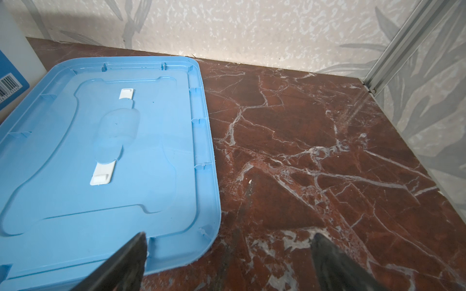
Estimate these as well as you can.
- Along the approach vector, what's the offset from the TCP to the blue lid at [100, 150], in inches? Round it. Use a full sentence.
- Ignoring sideways offset, the blue lid at [100, 150] is ahead of the fingertips along the gripper's axis by 5 in.
- Estimate how far the blue lid at [100, 150] sits to the left or right of the gripper tips. Use inches. Round it. Use a full sentence.
- The left-right offset of the blue lid at [100, 150] with respect to the end effector is 6 in left.
